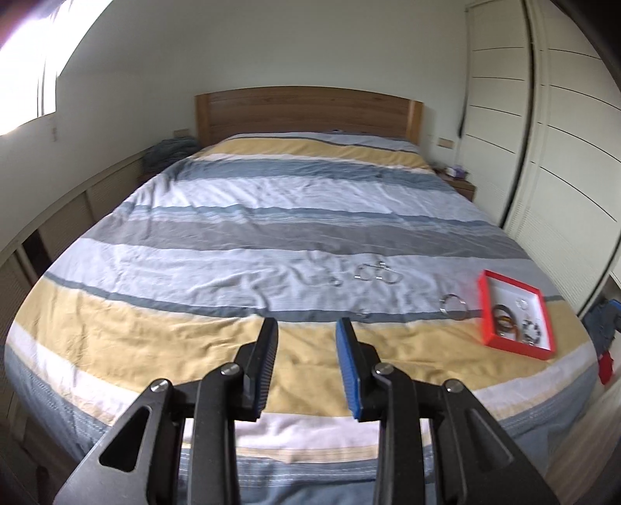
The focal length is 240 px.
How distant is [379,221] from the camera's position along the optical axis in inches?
27.72

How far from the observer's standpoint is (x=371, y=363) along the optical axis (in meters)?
0.081

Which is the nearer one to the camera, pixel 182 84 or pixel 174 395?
pixel 174 395

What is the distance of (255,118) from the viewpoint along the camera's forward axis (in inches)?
62.51

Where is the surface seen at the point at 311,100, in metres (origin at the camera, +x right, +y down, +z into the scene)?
(0.033, -1.224, 1.523)

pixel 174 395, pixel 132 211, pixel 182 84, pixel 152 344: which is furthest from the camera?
pixel 182 84

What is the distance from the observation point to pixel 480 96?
123.7 cm

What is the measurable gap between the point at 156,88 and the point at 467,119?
2760 millimetres

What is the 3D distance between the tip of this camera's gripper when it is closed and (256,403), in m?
0.066

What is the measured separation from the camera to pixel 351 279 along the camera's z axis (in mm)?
486

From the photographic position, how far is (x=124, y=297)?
15.32 inches

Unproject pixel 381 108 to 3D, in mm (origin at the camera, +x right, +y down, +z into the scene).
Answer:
(589, -1210, 1543)

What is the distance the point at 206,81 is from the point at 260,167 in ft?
3.820

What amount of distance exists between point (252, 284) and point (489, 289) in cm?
55.8

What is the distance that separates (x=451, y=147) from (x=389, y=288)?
2077mm

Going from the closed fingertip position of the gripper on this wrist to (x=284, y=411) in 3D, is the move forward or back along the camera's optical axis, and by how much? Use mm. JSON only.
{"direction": "forward", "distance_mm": 134}

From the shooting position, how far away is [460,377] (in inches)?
11.73

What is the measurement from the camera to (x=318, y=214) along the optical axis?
0.721 m

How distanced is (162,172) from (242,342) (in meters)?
1.091

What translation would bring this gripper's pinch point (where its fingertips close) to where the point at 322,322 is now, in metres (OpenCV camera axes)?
(0.026, 0.068, 0.264)

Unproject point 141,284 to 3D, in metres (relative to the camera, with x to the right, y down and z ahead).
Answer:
(-0.362, 0.052, 0.425)

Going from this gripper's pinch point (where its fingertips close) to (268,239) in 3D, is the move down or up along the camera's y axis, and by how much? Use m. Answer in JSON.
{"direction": "up", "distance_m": 0.089}

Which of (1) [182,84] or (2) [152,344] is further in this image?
(1) [182,84]

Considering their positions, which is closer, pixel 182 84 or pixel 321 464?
pixel 321 464

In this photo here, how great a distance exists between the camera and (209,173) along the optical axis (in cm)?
107.7

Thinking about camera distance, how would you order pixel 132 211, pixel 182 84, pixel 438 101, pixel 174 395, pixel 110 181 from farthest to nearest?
pixel 438 101
pixel 182 84
pixel 110 181
pixel 132 211
pixel 174 395

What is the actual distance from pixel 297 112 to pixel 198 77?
0.914m
